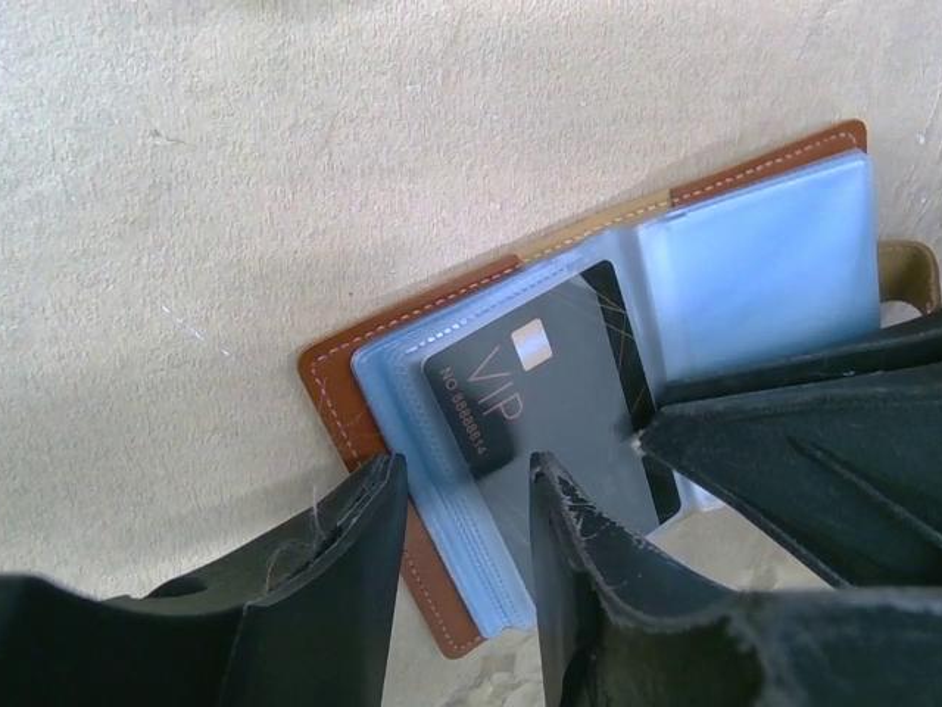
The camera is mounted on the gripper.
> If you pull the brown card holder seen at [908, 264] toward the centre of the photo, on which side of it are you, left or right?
Left.
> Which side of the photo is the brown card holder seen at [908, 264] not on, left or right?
Left.
